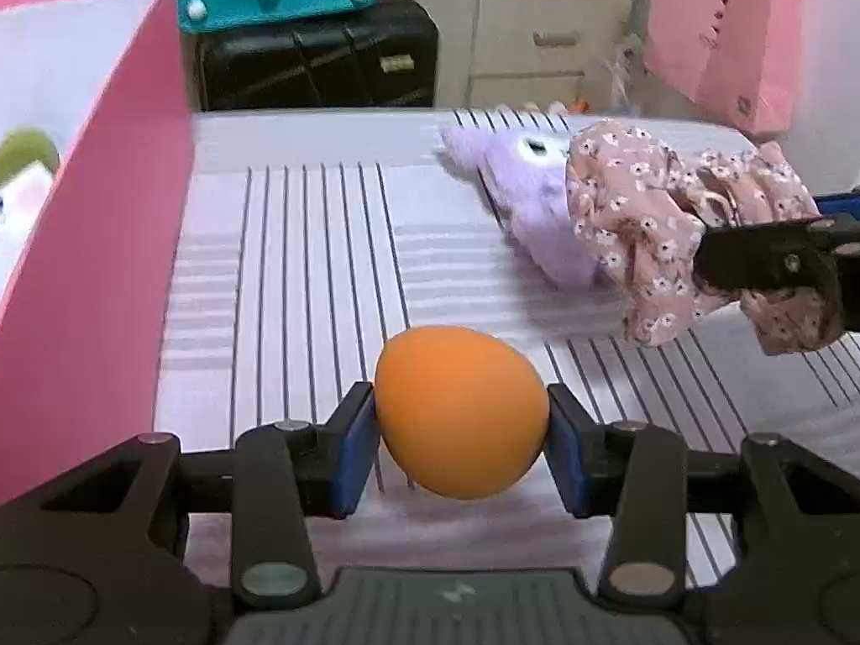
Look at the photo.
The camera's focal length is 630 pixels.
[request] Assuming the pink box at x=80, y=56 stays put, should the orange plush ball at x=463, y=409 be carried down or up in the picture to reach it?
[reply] up
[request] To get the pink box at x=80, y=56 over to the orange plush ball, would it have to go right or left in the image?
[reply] right
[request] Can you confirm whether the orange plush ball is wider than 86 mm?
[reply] no
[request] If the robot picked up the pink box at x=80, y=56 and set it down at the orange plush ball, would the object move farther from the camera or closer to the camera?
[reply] closer
